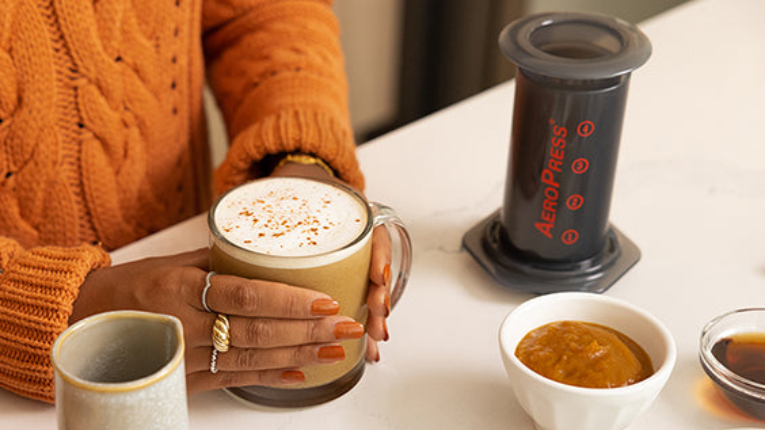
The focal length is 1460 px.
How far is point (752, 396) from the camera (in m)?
0.763
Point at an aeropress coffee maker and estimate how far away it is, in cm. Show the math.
Position in the image: (563, 156)
Endpoints: (544, 292), (579, 15)
Size in the image = √((579 − 544)² + (292 − 15)²) = 279 px
True size ≈ 16.1 cm
Depth = focal length × true size ÷ size in the image = 1460 × 16.1 ÷ 279 = 84.3 cm
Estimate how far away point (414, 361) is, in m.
0.832
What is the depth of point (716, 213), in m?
0.959
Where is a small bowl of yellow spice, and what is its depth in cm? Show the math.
Position in the image: (585, 365)
Endpoints: (501, 354), (669, 376)
Size in the image = √((669 − 501)² + (376 − 354)²) = 169 px
True size ≈ 8.7 cm
Depth = focal length × true size ÷ size in the image = 1460 × 8.7 ÷ 169 = 75.2 cm
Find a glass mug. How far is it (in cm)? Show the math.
Position in the image: (311, 261)
Endpoints: (284, 177), (343, 391)
Size in the image = √((343 − 284)² + (391 − 177)²) = 222 px
True size ≈ 11.6 cm
Depth = focal length × true size ÷ size in the image = 1460 × 11.6 ÷ 222 = 76.3 cm
